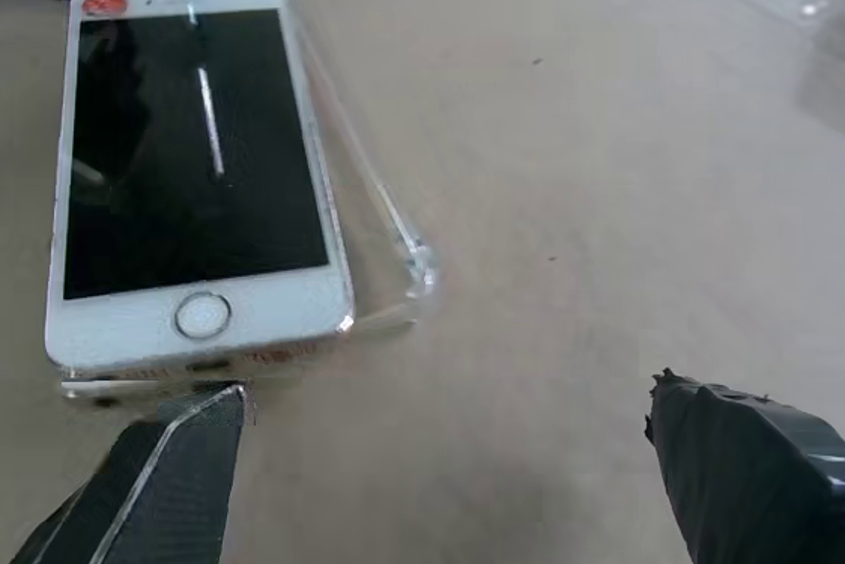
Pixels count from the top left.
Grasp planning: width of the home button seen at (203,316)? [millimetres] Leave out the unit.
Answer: 10
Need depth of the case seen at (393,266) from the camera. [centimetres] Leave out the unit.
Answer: 13.5
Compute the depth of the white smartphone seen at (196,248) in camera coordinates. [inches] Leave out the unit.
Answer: 4.6
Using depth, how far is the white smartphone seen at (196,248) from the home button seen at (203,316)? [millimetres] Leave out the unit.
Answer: 17
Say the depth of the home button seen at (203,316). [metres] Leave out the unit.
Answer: 0.110
